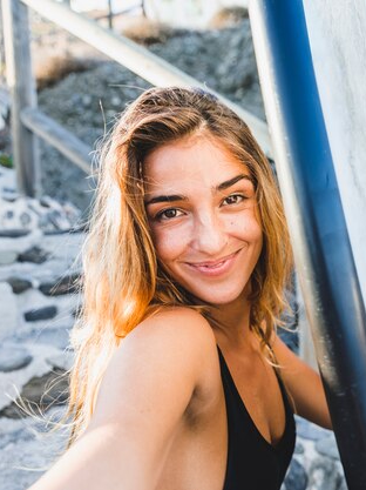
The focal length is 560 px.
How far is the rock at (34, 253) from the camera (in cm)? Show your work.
Edge pixels: (18, 254), (48, 257)
Actual span ≈ 15.5 cm
Apparent span = √((48 − 18)² + (257 − 254)²) = 30 px
Distance = focal length × actual span ÷ apparent span = 560 × 15.5 ÷ 30 = 289.3 cm
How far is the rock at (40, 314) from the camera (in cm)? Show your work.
Edge pixels: (24, 318), (57, 310)
Actual span ≈ 15.3 cm
Apparent span = √((57 − 24)² + (318 − 310)²) = 34 px
Distance = focal length × actual span ÷ apparent span = 560 × 15.3 ÷ 34 = 252.0 cm
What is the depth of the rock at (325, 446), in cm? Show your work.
Edge pixels: (315, 448), (337, 448)
Actual span ≈ 7.0 cm
Apparent span = 337 − 315 = 22 px
Distance = focal length × actual span ÷ apparent span = 560 × 7.0 ÷ 22 = 178.2 cm
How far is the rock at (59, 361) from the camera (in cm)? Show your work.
Edge pixels: (46, 360), (72, 360)
Actual span ≈ 9.7 cm
Apparent span = 72 − 46 = 26 px
Distance = focal length × actual span ÷ apparent span = 560 × 9.7 ÷ 26 = 208.9 cm
